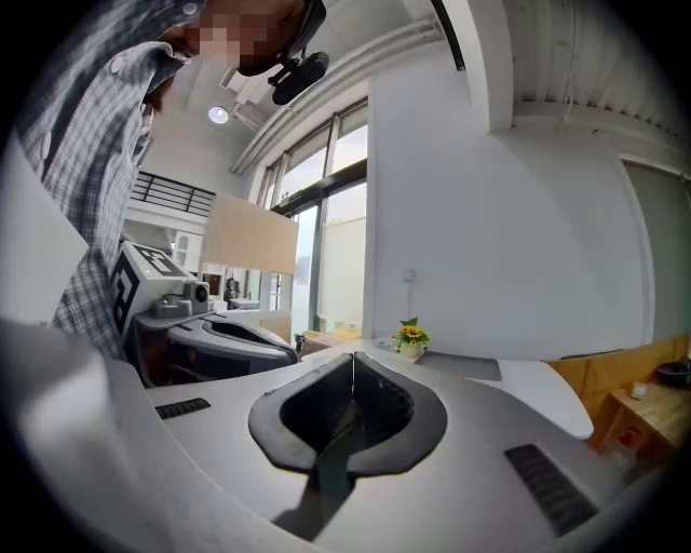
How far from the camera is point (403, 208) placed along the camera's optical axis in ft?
3.503

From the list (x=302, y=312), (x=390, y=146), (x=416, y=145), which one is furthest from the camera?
(x=302, y=312)

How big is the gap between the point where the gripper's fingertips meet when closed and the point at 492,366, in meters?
0.796

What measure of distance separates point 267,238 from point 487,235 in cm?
165.6

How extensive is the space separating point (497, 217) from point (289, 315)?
184.1 cm

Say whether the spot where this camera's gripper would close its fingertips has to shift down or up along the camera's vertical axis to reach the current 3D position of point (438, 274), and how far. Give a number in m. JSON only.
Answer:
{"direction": "up", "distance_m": 0.052}

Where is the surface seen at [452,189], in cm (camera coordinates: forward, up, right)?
(85.8, 53.3, 63.4)

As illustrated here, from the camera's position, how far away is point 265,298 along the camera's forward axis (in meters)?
1.496

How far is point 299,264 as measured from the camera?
2.128 meters

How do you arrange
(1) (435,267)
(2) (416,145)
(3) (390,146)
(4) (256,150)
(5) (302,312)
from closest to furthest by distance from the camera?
1. (1) (435,267)
2. (2) (416,145)
3. (3) (390,146)
4. (5) (302,312)
5. (4) (256,150)

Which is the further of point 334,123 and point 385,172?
point 334,123

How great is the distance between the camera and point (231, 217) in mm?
1098

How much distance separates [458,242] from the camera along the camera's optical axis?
2.732 feet

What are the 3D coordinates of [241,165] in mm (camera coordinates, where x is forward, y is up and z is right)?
(3583, 3072, -3099)

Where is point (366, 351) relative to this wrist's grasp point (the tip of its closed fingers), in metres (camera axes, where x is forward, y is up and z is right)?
(0.720, -0.359, 0.088)

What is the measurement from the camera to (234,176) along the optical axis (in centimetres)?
373.6

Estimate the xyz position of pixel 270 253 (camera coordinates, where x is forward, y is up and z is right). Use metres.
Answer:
(1.415, 0.199, -0.748)

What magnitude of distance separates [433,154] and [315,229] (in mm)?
1468

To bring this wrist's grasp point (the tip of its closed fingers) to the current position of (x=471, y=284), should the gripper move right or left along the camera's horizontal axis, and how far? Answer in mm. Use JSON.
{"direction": "right", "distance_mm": 659}

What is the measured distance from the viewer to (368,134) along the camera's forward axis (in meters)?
1.323

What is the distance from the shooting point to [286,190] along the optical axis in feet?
8.985

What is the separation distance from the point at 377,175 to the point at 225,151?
17.025 ft

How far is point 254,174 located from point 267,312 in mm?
4042

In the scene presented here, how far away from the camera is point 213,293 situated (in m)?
2.468

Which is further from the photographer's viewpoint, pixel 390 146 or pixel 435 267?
pixel 390 146

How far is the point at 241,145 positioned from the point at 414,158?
5.526 metres
